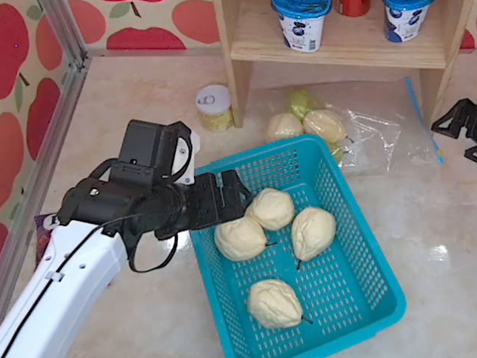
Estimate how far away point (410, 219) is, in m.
0.983
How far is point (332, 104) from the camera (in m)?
1.130
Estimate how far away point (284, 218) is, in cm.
91.9
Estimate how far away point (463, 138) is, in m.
1.072
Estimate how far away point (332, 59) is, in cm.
93.9
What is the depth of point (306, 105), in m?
1.071
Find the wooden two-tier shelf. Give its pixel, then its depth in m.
(356, 44), 0.955 m
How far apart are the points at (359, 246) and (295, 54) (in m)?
0.337
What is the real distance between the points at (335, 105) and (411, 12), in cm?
30.1
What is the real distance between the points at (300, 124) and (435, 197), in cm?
28.8
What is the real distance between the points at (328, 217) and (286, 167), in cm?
13.2
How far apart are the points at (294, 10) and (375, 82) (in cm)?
37.3
